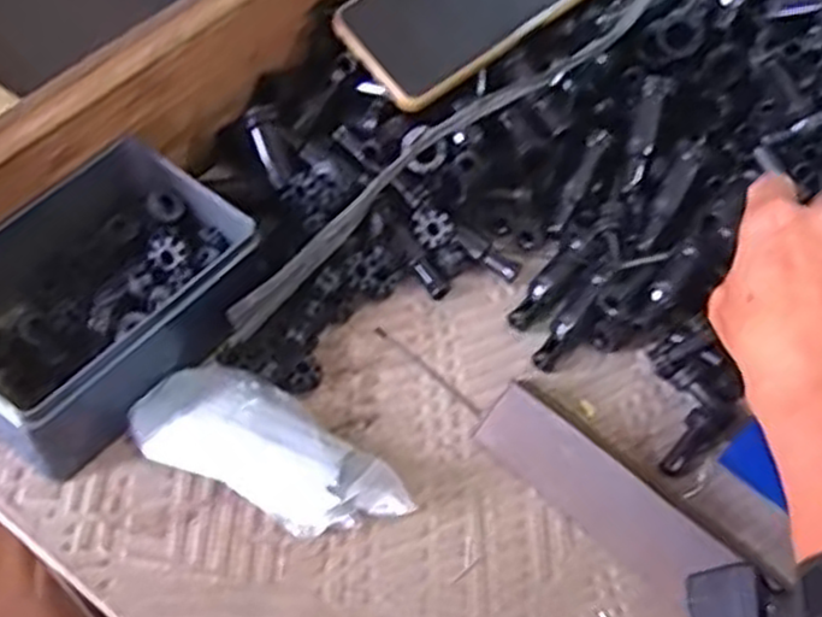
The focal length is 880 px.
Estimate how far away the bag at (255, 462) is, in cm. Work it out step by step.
Endpoints: (158, 383), (409, 514)
Physical size ≈ 13.6 cm
Apparent size = sqrt((409 - 158)^2 + (514 - 383)^2) = 283 px
Depth = focal length * physical size / apparent size = 880 * 13.6 / 283 = 42.3 cm
